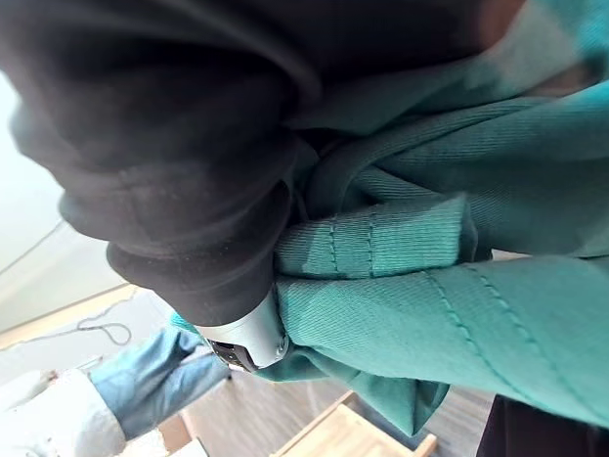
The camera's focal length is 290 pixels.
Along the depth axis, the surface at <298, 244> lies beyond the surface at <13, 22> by four centimetres.
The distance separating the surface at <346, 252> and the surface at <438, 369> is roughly three centimetres.
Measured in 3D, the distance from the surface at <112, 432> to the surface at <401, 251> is one hundred thirty-two centimetres.
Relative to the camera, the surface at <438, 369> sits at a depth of six centimetres.
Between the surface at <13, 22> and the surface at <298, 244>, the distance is six centimetres.
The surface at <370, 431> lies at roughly ninety-two centimetres from the camera.
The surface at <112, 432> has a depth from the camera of ninety-six centimetres.
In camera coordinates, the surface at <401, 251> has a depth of six centimetres.
